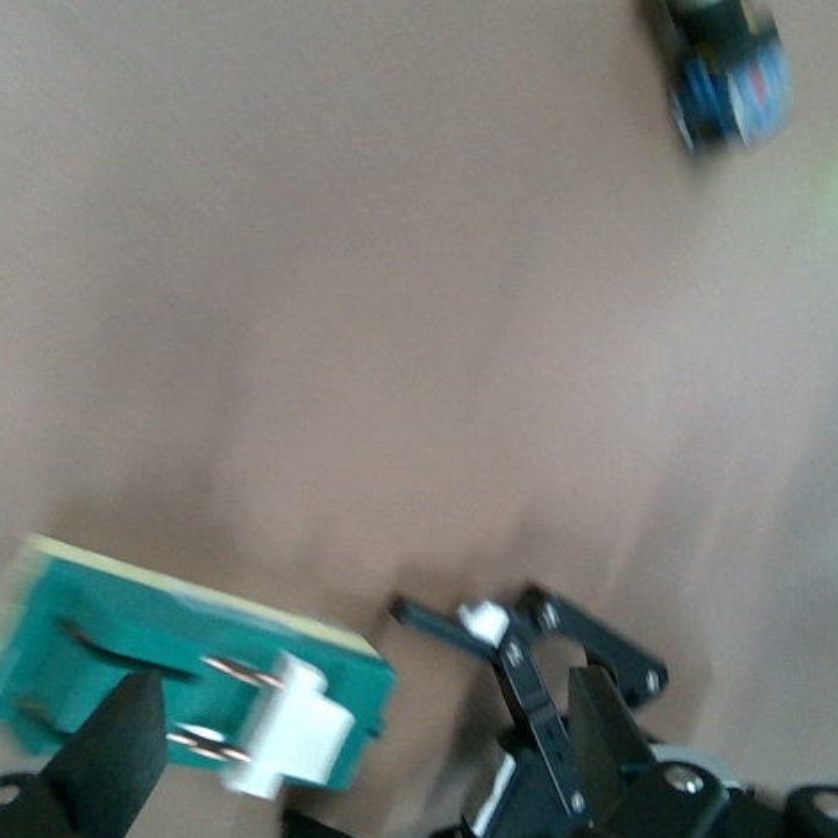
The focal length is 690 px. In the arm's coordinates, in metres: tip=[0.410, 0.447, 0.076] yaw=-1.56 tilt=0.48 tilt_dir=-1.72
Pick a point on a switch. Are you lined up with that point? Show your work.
Switch: at (180, 685)
Going straight down, the gripper lands at: (269, 567)
Gap right in the image ≈ -0.038 m
Gap up in the image ≈ -0.009 m
Image right, in the arm's axes = (cos(yaw), sin(yaw)) = (cos(-1.56), sin(-1.56)) = (0.011, -1.000)
Image up, in the arm's axes = (-sin(yaw), cos(yaw)) = (1.000, 0.011)
Move = gap right × image right + gap up × image up = -0.038 × (0.011, -1.000) + (-0.009) × (1.000, 0.011) = (-0.009, 0.038) m
New position = tip + move = (0.410, 0.447) + (-0.009, 0.038) = (0.401, 0.485) m
Distance to move = √((-0.009)² + 0.038²) = 0.039 m
Lined up (within 0.02 m)? 0.039 ≥ 0.02, so no
